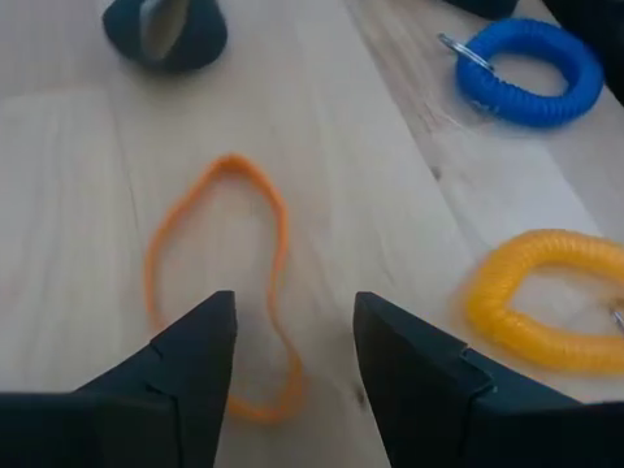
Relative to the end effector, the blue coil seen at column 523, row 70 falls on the right.
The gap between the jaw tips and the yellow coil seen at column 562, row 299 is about 0.082 meters.
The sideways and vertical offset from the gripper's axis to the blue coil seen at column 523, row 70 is 0.092 meters to the right and 0.061 meters up.
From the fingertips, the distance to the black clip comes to 0.094 meters.
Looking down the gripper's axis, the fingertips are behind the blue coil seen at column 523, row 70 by 0.075 meters.
